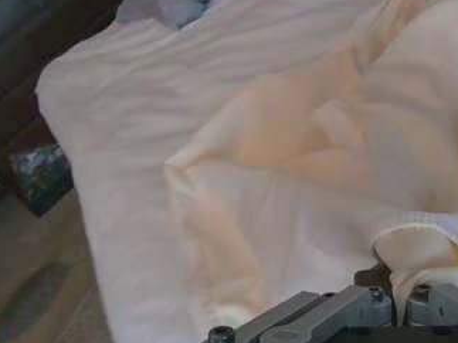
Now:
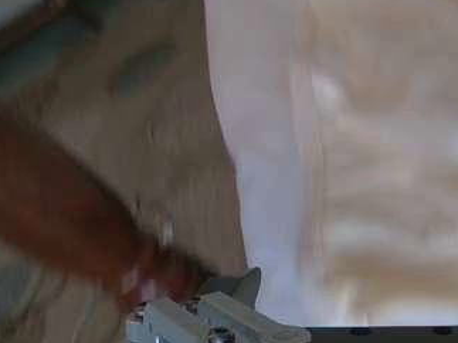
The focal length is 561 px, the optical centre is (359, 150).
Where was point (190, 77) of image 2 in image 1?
[86, 296]
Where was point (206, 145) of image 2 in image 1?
out of view
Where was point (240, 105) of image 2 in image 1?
out of view
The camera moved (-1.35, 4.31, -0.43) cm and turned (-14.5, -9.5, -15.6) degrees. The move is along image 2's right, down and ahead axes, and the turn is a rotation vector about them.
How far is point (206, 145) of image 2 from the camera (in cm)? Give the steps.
In image 1: out of view, so can't triangulate
Depth ≈ 169.5 cm
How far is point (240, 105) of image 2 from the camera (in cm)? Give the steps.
In image 1: out of view, so can't triangulate
Depth ≈ 49.7 cm
